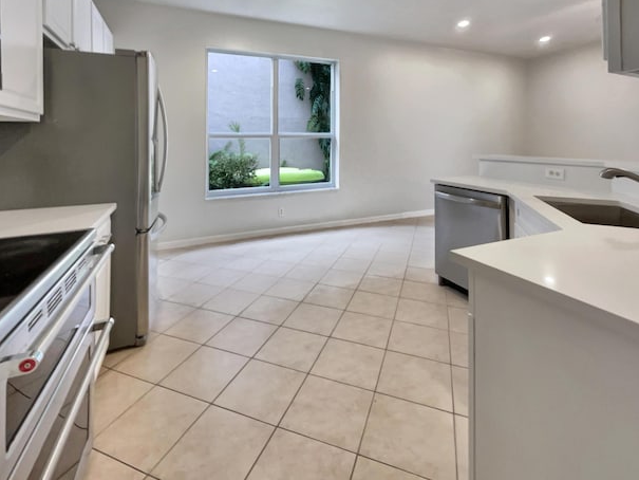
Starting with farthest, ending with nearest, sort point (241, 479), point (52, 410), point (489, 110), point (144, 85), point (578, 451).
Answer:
1. point (489, 110)
2. point (144, 85)
3. point (241, 479)
4. point (52, 410)
5. point (578, 451)

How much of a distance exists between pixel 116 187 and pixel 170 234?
8.32 feet

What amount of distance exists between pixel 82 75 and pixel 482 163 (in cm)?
307

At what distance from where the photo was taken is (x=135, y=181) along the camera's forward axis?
2061 mm

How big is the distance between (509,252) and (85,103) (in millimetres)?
2137

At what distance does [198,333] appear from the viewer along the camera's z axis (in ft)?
7.83

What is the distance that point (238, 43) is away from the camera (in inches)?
182

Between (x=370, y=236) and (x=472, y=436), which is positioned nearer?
(x=472, y=436)

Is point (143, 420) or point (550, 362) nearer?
point (550, 362)

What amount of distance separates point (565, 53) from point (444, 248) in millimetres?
5774

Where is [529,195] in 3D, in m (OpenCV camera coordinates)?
(1.25, -0.27, 2.19)

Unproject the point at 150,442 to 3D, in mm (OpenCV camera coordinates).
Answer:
(-679, 813, 1471)

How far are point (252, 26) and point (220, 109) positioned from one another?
3.60ft

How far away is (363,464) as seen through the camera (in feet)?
4.47

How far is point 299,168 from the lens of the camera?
18.1 feet

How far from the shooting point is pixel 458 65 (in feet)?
20.9

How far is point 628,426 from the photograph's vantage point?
61cm

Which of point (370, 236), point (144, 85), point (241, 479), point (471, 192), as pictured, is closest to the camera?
point (241, 479)

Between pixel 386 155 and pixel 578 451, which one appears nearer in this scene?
pixel 578 451

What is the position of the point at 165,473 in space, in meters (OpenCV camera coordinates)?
(-0.56, 0.85, 1.33)

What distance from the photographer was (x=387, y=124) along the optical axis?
5.87 meters

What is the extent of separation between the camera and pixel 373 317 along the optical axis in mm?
2602

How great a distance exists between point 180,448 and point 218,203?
12.0ft
